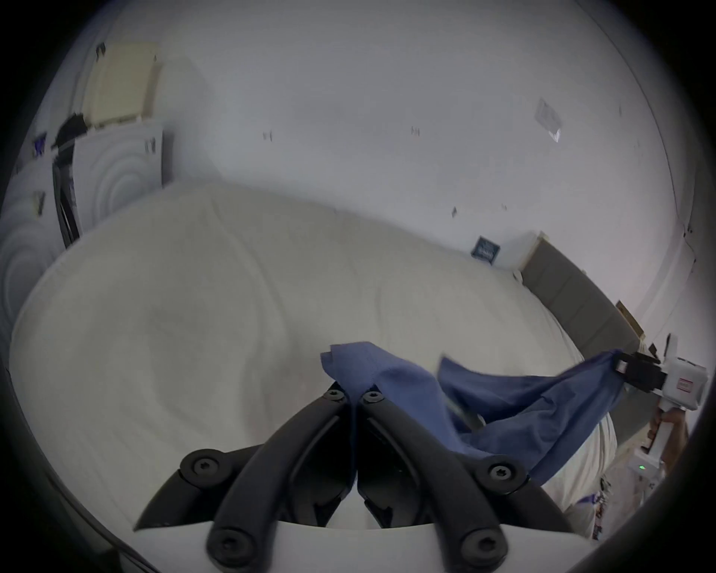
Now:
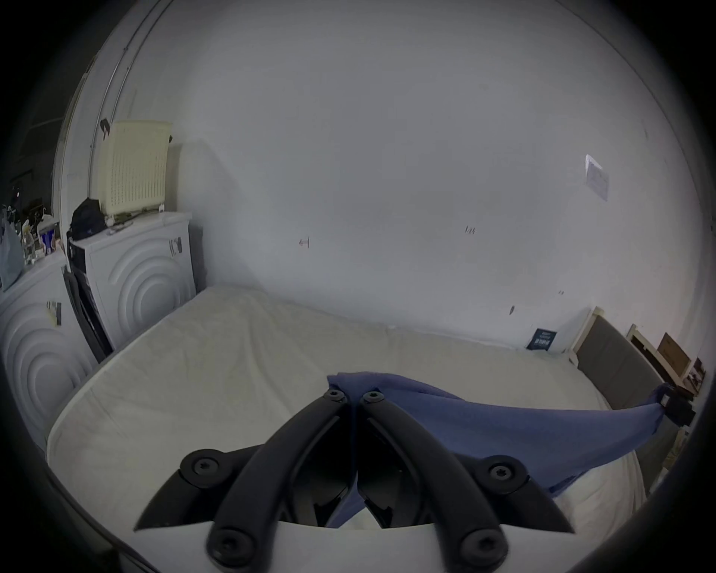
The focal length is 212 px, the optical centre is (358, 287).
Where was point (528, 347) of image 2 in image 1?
[473, 254]
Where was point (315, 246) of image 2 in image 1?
[278, 138]
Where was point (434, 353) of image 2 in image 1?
[377, 229]
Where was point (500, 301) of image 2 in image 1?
[442, 201]
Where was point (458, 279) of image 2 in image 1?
[403, 174]
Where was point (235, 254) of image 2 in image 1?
[203, 152]
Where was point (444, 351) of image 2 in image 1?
[387, 231]
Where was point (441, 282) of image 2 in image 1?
[388, 175]
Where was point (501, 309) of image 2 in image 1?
[443, 209]
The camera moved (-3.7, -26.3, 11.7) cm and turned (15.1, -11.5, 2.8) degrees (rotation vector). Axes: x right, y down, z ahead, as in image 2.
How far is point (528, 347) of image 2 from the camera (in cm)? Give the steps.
Same point in image 1: (473, 254)
Lens distortion: too large to triangulate
Depth by eye ≈ 86.3 cm
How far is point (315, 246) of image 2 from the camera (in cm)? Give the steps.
Same point in image 1: (278, 138)
Lens distortion: too large to triangulate
Depth by eye ≈ 85.8 cm
